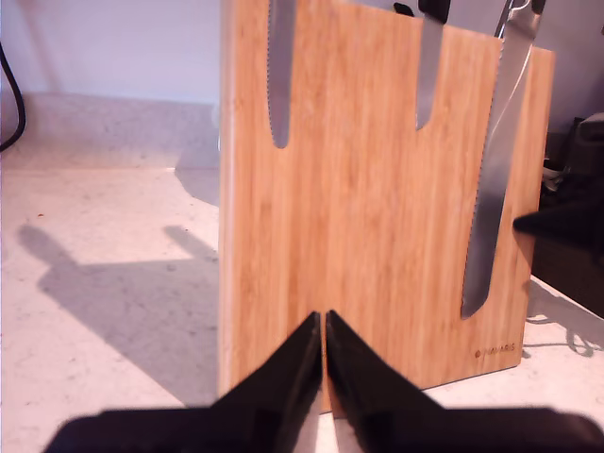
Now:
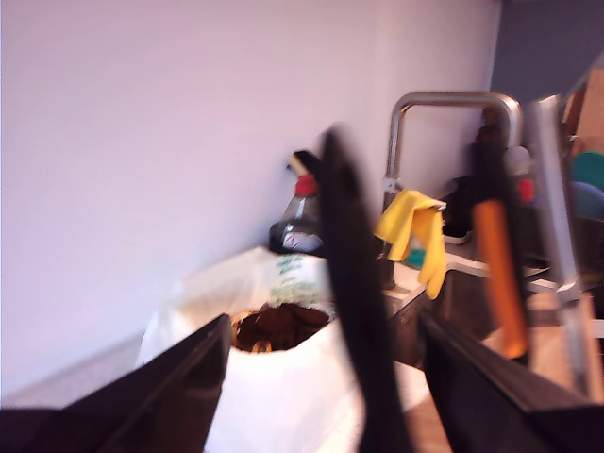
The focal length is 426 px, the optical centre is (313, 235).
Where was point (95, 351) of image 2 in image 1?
[194, 102]
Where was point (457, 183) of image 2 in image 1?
[575, 122]
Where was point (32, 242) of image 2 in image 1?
out of view
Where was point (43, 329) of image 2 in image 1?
[164, 63]
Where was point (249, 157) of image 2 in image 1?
out of view
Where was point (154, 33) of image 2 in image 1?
out of view
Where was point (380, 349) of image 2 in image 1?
moved
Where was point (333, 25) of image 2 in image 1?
out of view
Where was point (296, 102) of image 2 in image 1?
out of view
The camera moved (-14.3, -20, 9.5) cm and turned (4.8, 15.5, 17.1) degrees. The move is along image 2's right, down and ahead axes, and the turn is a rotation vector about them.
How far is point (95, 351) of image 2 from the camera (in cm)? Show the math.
Match in image 1: (194, 102)
Lens distortion: small
Corrected for the turn = (194, 102) rotated by (-4.8, -15.5, -17.1) degrees = (27, 188)
Parallax in y = 188 − 351 = -163 px
Pixels from centre = 188 − 235 = -47 px
Depth = (focal length × move down − pixels from centre × move ahead) / parallax = (426 × (-20) − (-47) × 9.5) / (-163) = (-8520 − (-446.5)) / (-163) = -8073.5 / (-163) = 49.5 cm
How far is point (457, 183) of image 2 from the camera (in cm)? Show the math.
Match in image 1: (575, 122)
Lens distortion: small
Corrected for the turn = (575, 122) rotated by (-4.8, -15.5, -17.1) degrees = (401, 122)
Parallax in y = 122 − 183 = -61 px
Pixels from centre = 122 − 235 = -113 px
Depth = (focal length × move down − pixels from centre × move ahead) / parallax = (426 × (-20) − (-113) × 9.5) / (-61) = (-8520 − (-1073.5)) / (-61) = -7446.5 / (-61) = 122.1 cm
